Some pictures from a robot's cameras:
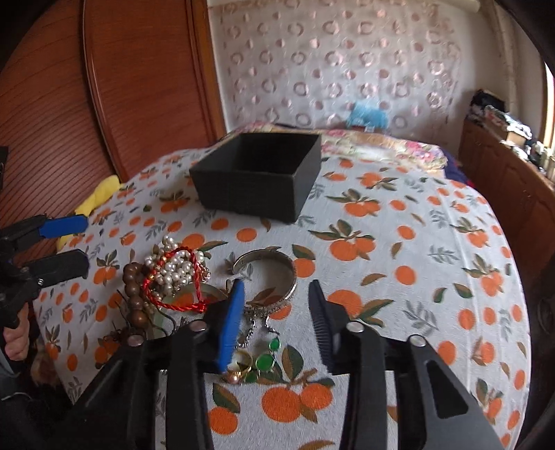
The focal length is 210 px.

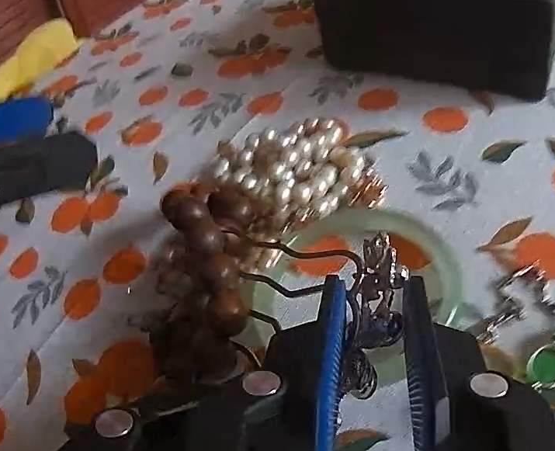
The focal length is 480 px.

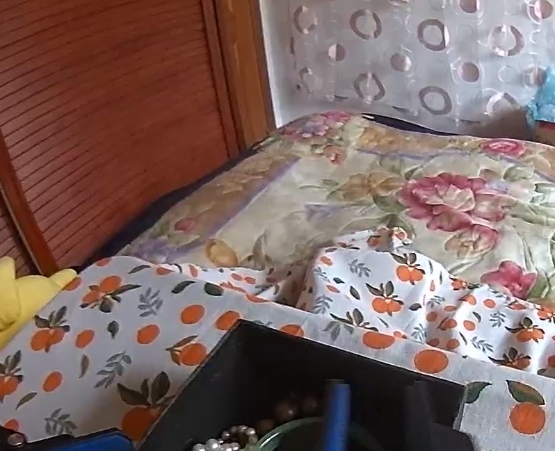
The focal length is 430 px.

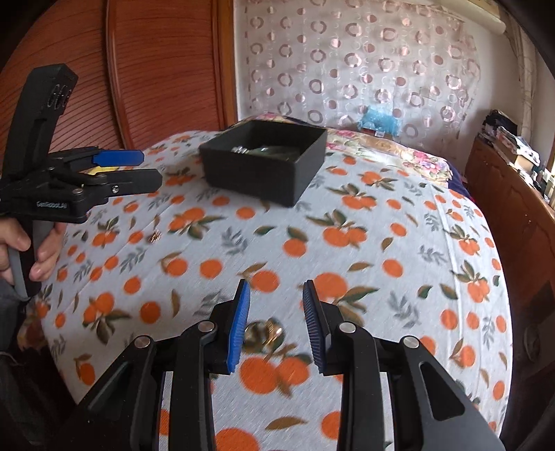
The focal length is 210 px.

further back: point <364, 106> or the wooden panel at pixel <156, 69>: Point <364, 106>.
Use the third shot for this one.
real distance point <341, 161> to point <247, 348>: 100.9 centimetres.
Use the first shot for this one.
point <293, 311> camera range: 15.4 centimetres.
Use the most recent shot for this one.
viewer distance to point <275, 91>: 183.2 centimetres.
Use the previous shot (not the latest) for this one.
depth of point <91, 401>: 27.8 centimetres.
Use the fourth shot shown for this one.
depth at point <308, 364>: 12.2 centimetres.
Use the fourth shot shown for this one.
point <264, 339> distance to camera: 13.6 centimetres.
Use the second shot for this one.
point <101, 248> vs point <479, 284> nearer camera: Point <479, 284>.
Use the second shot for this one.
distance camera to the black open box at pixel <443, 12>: 19.9 centimetres.
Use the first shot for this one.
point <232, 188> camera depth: 22.2 centimetres.
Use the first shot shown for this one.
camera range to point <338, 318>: 8.3 centimetres.
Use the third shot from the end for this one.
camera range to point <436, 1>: 19.7 centimetres.
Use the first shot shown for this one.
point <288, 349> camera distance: 13.3 centimetres.
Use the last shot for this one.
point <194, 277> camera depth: 17.3 centimetres.
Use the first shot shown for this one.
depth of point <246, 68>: 165.9 centimetres.
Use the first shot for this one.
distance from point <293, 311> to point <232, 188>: 14.0 centimetres.
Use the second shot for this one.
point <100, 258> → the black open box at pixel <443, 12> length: 19.7 centimetres.
